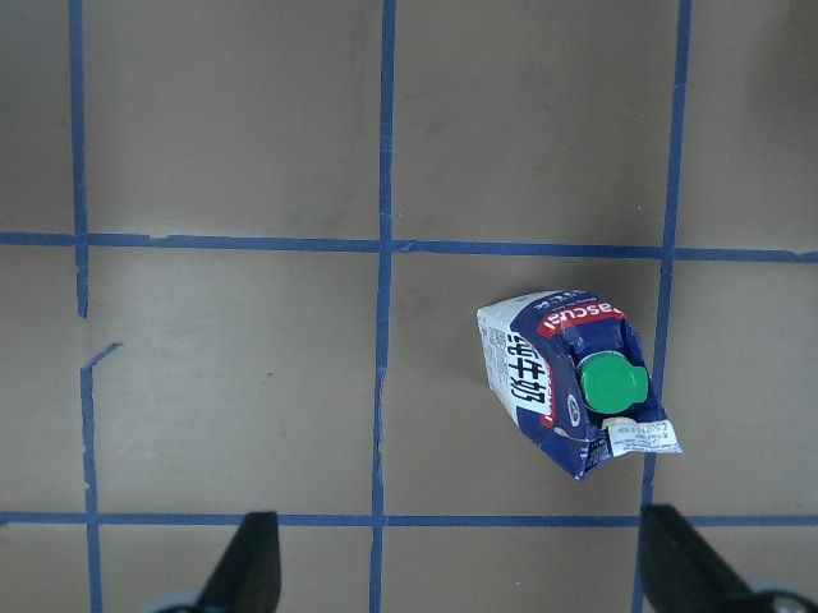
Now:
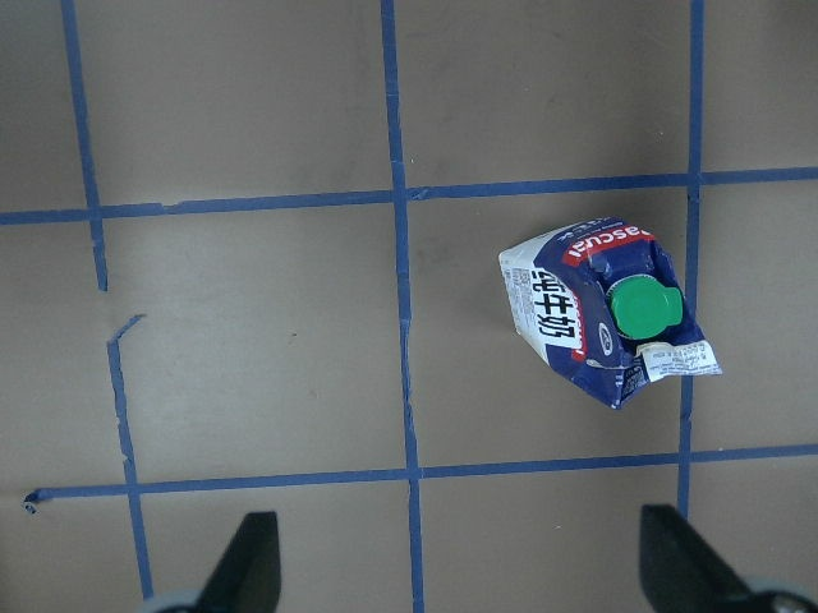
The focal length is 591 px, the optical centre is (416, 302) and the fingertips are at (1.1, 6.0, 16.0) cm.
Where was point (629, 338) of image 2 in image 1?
[596, 411]
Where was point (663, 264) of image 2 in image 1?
[632, 344]
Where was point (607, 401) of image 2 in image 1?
[572, 472]
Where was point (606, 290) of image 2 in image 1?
[577, 363]
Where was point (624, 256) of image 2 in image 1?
[595, 332]
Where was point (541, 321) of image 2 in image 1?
[513, 383]
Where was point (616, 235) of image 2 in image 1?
[590, 311]
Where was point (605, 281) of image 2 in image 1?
[576, 355]
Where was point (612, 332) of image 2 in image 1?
[580, 405]
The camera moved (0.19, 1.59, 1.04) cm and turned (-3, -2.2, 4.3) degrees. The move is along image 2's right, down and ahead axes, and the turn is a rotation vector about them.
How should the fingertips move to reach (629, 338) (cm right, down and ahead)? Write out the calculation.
Match in image 1: (596, 411)
Lens distortion: small
With the camera's turn undone = (596, 411) rotated by (3, 2.2, -4.3) degrees = (626, 366)
Parallax in y = 366 - 338 = 28 px
Pixels from centre = 366 - 302 = 64 px
Depth = (focal length * move down - pixels from centre * move ahead) / parallax = (591 * 1.59 - 64 * 1.04) / 28 = (939.69 - 66.56) / 28 = 873.13 / 28 = 31.2 cm
Right of the camera = (x - centre x) * depth / focal length = (629 - 416) * 31.2 / 591 = 11.2 cm
Down from the camera = (y - centre y) * depth / focal length = (338 - 302) * 31.2 / 591 = 1.9 cm
From the fingertips = (right, down, depth) - fingertips = (11.2, 1.9, 31.2) - (1.1, 6.0, 16.0) = (10.1, -4.1, 15.2) cm
Between the fingers? no
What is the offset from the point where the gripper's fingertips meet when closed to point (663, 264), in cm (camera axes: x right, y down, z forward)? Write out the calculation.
Match in image 1: (632, 344)
Lens distortion: small
With the camera's turn undone = (632, 344) rotated by (3, 2.2, -4.3) degrees = (659, 296)
Parallax in y = 296 - 264 = 32 px
Pixels from centre = 296 - 302 = -6 px
Depth = (focal length * move down - pixels from centre * move ahead) / parallax = (591 * 1.59 - (-6) * 1.04) / 32 = (939.69 - (-6.24)) / 32 = 945.93 / 32 = 29.6 cm
Right of the camera = (x - centre x) * depth / focal length = (663 - 416) * 29.6 / 591 = 12.4 cm
Down from the camera = (y - centre y) * depth / focal length = (264 - 302) * 29.6 / 591 = -1.9 cm
From the fingertips = (right, down, depth) - fingertips = (12.4, -1.9, 29.6) - (1.1, 6.0, 16.0) = (11.3, -7.9, 13.6) cm
Between the fingers? no
